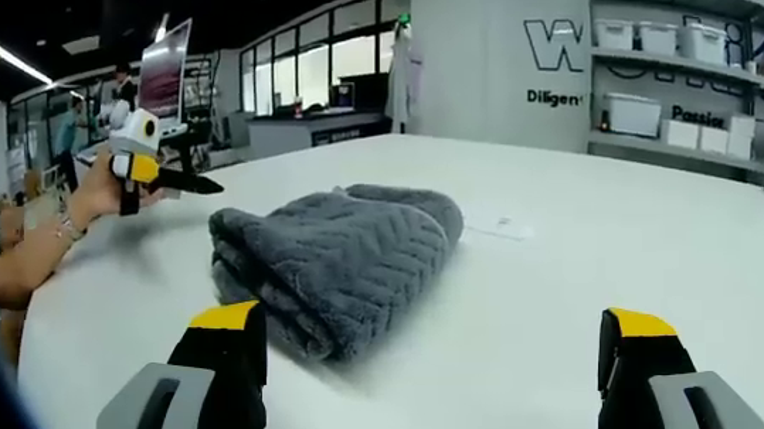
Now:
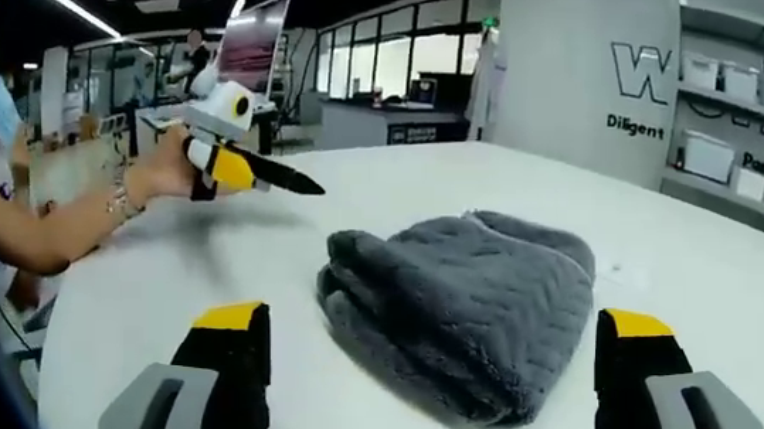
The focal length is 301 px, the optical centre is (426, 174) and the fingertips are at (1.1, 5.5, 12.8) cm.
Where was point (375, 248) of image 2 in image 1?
[233, 217]
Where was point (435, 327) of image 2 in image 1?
[268, 269]
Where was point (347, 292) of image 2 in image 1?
[222, 259]
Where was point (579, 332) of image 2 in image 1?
[421, 274]
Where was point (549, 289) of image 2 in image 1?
[382, 233]
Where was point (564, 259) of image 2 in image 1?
[410, 210]
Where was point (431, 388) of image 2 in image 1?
[276, 325]
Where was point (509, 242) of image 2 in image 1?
[363, 204]
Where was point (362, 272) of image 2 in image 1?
[230, 240]
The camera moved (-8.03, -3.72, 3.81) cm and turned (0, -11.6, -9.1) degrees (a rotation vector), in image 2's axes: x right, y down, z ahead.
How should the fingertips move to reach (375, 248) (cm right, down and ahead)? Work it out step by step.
Same point in image 1: (233, 217)
Lens distortion: too large to triangulate
Estimated depth ≈ 19.5 cm
Right of the camera ≈ -3.4 cm
Down from the camera ≈ 5.0 cm
From the fingertips = (right, down, depth) − fingertips = (-3.4, 5.0, 19.5) − (1.1, 5.5, 12.8) = (-4.5, -0.5, 6.7) cm
Between the fingers? no
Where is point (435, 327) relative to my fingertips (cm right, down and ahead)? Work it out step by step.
Same point in image 1: (268, 269)
Lens distortion: too large to triangulate
Estimated depth ≈ 15.0 cm
Right of the camera ≈ 0.5 cm
Down from the camera ≈ 8.4 cm
From the fingertips = (right, down, depth) − fingertips = (0.5, 8.4, 15.0) − (1.1, 5.5, 12.8) = (-0.6, 2.9, 2.2) cm
Between the fingers? no
